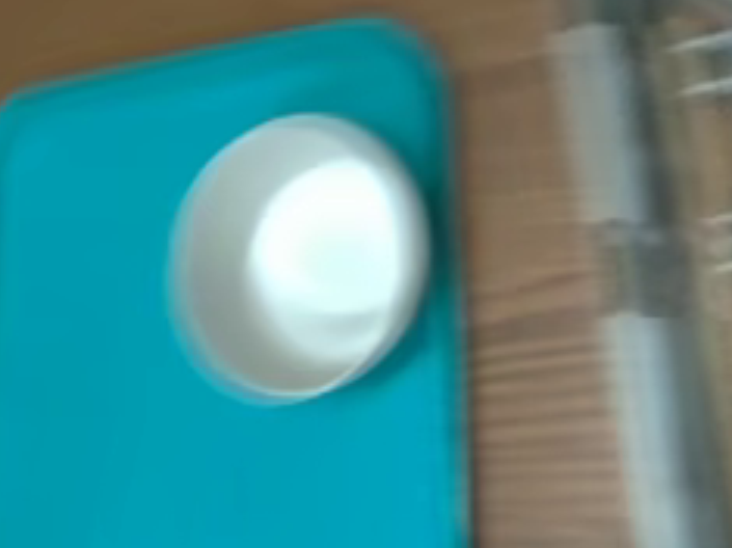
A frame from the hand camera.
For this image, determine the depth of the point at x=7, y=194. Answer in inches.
Roughly 23.4 inches from the viewpoint.
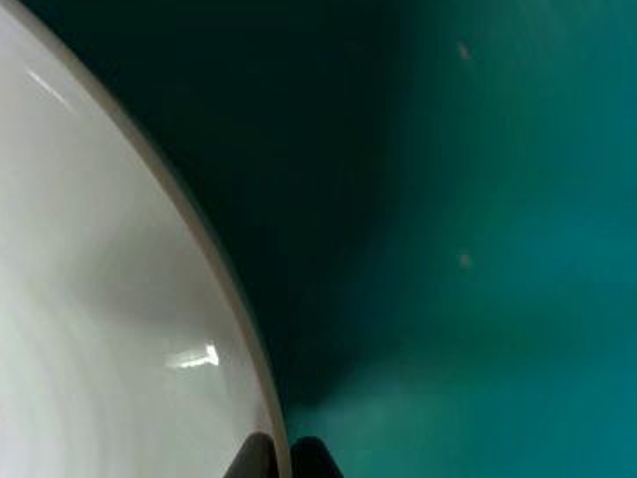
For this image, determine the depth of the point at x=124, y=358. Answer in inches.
Roughly 4.0 inches from the viewpoint.
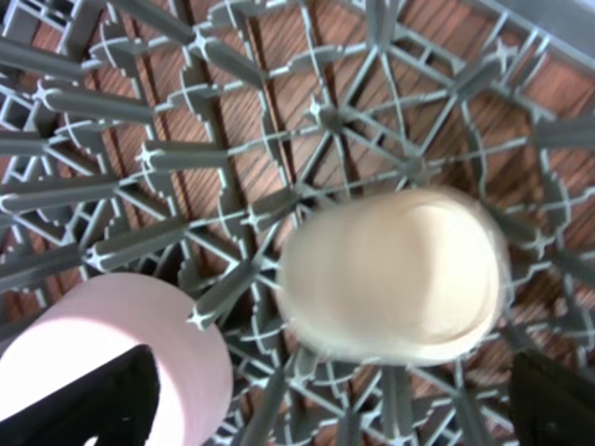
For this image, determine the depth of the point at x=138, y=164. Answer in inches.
Roughly 10.7 inches from the viewpoint.
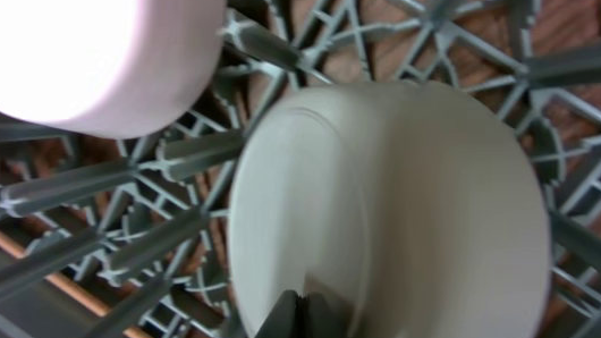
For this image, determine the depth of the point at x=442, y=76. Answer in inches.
Roughly 7.3 inches from the viewpoint.
